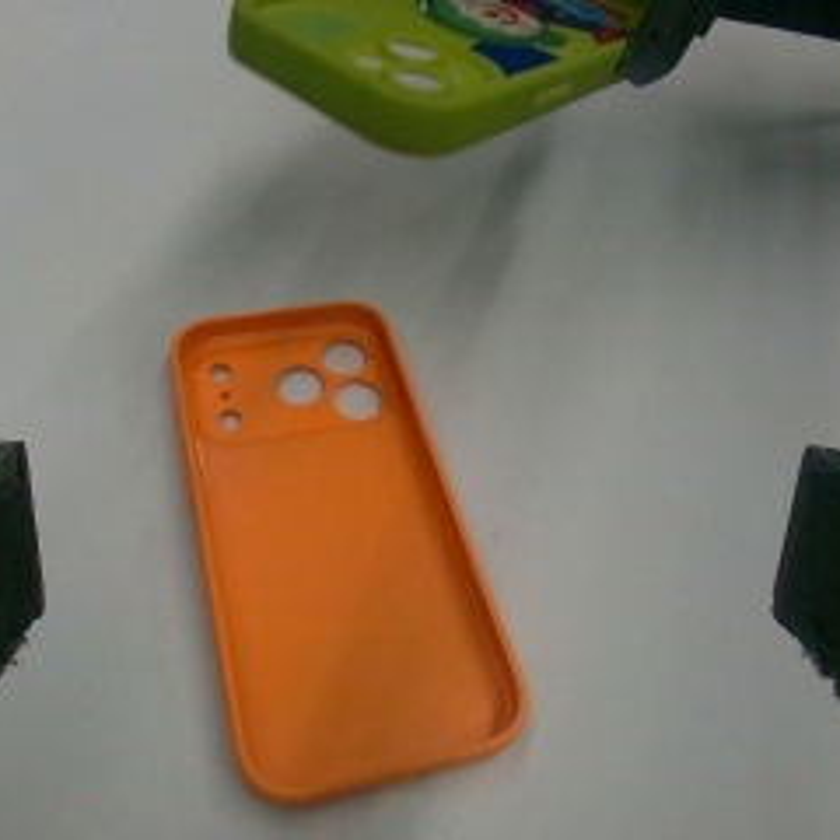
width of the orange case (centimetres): 7.5
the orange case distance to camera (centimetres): 22.5
